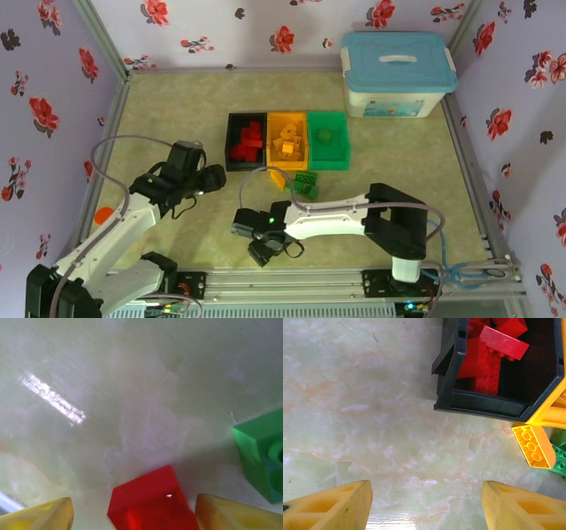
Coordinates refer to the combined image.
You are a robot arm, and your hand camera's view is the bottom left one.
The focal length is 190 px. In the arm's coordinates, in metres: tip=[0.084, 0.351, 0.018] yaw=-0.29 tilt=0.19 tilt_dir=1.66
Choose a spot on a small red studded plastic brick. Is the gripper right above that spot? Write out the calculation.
Small red studded plastic brick: pixel (155, 520)
Spot straight below the gripper: (134, 504)
Gap right in the picture: about 0.009 m
Gap up in the picture: about 0.004 m
Picture right, in the arm's axes = (cos(yaw), sin(yaw)) = (cos(-0.29), sin(-0.29)) = (0.958, -0.286)
Picture up, in the arm's axes = (-sin(yaw), cos(yaw)) = (0.286, 0.958)
Move = gap right * picture right + gap up * picture up = 0.009 * (0.958, -0.286) + 0.004 * (0.286, 0.958) = (0.010, 0.001) m
Target = tip + move = (0.084, 0.351) + (0.010, 0.001) = (0.094, 0.352) m
Distance to move = sqrt(0.010^2 + 0.001^2) = 0.010 m
Lined up (within 0.02 m)? 0.010 < 0.02, so yes
